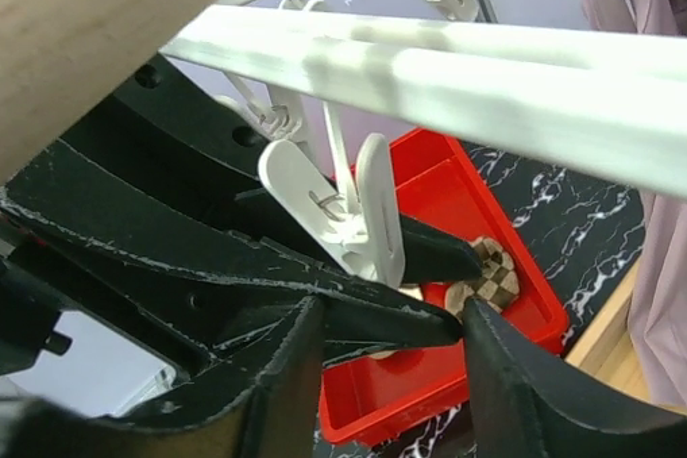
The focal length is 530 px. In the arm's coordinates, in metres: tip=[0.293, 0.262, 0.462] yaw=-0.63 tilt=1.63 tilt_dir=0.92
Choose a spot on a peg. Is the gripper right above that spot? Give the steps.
Peg: pixel (354, 215)
Going straight down, the gripper lands at: (393, 308)
Gap right in the image ~ 0.000 m
Gap up in the image ~ 0.015 m
Image right, in the arm's axes = (cos(yaw), sin(yaw)) = (cos(-0.63), sin(-0.63)) = (0.808, -0.589)
Image up, in the arm's axes = (-sin(yaw), cos(yaw)) = (0.589, 0.808)
Move = gap right * image right + gap up * image up = 0.000 * (0.808, -0.589) + 0.015 * (0.589, 0.808) = (0.009, 0.012) m
New position = tip + move = (0.293, 0.262) + (0.009, 0.012) = (0.302, 0.274) m
Length of the move = sqrt(0.009**2 + 0.012**2) = 0.015 m
Lined up (within 0.02 m)? 0.015 < 0.02, so yes
